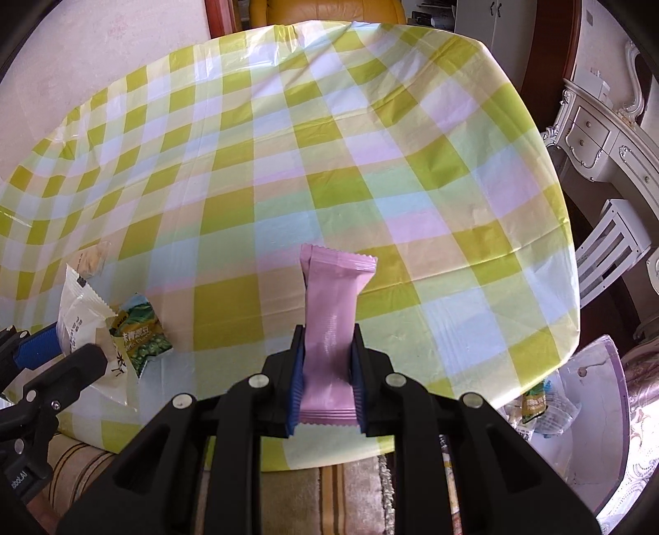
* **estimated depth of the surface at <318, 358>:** 102 mm
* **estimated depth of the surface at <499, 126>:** 181 mm
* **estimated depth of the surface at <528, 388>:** 136 mm
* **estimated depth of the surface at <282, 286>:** 188 mm
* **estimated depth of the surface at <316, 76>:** 334 mm
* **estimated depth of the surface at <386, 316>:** 172 mm
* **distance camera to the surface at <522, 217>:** 184 mm
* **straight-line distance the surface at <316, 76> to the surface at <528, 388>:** 494 mm
